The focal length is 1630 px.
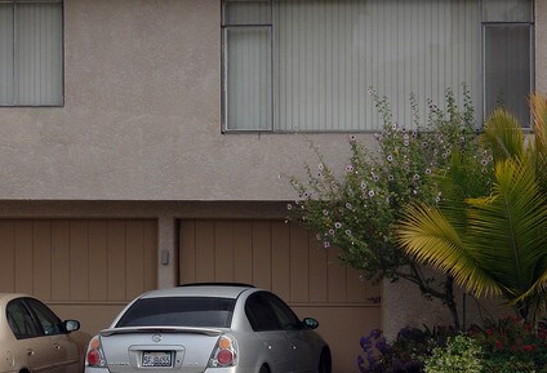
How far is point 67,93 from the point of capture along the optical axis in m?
20.2

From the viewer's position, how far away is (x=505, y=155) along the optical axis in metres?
17.9

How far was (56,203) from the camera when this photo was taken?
2092cm

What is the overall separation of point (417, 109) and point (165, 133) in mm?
3107

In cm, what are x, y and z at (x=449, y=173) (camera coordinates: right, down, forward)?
(191, -14, 1761)

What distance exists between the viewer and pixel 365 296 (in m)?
20.4

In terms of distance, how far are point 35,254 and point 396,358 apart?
5278 millimetres

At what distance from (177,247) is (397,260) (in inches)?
137

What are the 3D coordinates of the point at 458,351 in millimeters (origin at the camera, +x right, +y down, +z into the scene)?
(2029, 1809, 17802)

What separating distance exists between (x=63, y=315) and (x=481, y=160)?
6.19m

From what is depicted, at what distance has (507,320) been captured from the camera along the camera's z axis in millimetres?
18170

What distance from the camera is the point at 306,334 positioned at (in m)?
18.5

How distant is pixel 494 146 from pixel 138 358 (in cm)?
466

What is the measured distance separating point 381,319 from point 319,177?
2.01 meters

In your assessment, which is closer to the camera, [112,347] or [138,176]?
[112,347]

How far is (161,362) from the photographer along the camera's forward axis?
53.1 feet

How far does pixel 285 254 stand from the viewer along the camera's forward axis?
20.5 meters

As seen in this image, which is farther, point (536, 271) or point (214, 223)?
point (214, 223)

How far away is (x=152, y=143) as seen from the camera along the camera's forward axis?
2007 cm

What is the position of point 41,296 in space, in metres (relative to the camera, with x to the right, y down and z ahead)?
(-2.99, 1.42, 21.14)

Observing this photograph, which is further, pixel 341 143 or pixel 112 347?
pixel 341 143
